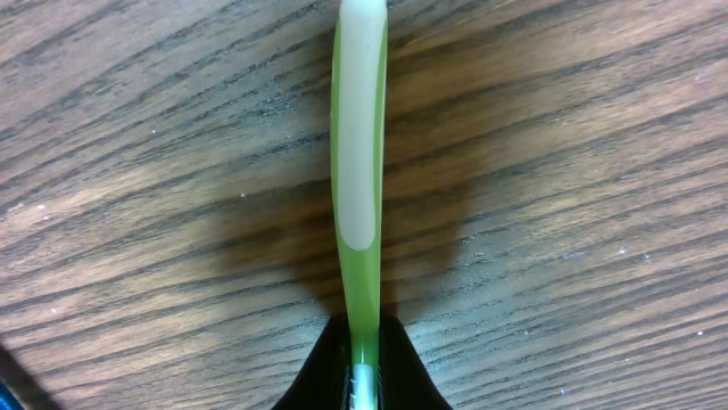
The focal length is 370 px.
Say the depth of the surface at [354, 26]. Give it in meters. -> Roughly 0.068 m
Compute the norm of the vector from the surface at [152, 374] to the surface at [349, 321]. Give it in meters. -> Roughly 0.060 m
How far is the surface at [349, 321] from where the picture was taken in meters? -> Roughly 0.090 m
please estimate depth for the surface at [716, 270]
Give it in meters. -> Roughly 0.087 m
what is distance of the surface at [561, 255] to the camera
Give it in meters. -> Roughly 0.086 m
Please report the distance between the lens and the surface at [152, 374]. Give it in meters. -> Roughly 0.102 m
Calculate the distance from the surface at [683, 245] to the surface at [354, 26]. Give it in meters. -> Roughly 0.088 m
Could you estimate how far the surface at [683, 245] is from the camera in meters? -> Roughly 0.085 m
